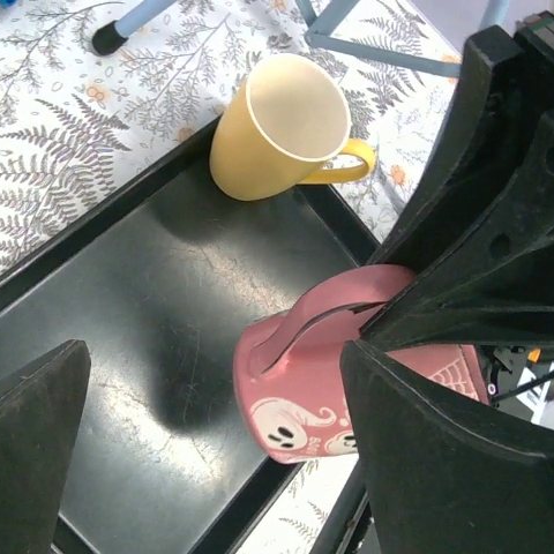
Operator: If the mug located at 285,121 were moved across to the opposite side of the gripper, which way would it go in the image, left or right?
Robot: Left.
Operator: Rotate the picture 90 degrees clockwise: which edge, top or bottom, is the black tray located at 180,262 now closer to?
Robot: Top.
